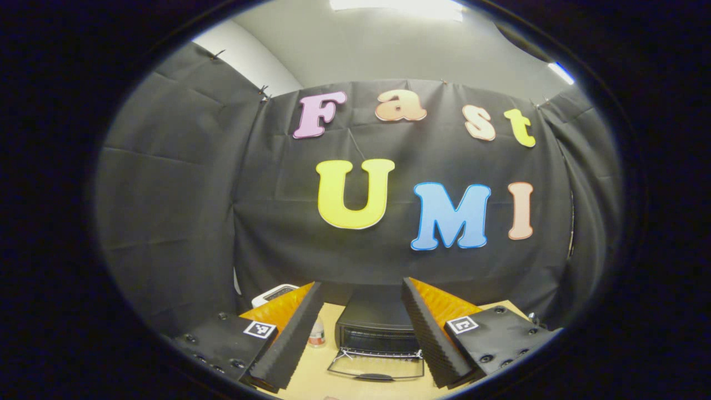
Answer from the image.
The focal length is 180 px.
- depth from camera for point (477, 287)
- 61.0 cm
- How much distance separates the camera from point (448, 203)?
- 67.0 cm
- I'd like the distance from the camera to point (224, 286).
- 67.4 cm
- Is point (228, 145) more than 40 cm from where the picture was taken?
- yes
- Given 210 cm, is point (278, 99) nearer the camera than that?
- yes
